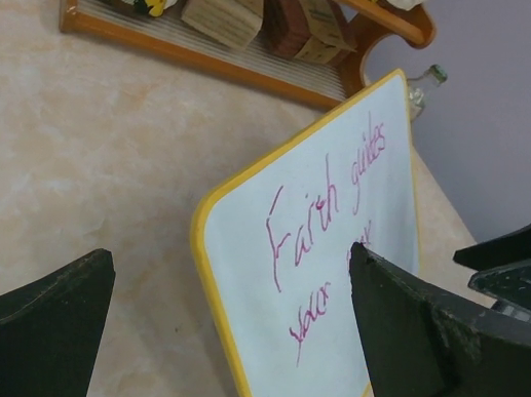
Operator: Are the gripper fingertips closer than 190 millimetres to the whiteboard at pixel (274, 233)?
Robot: Yes
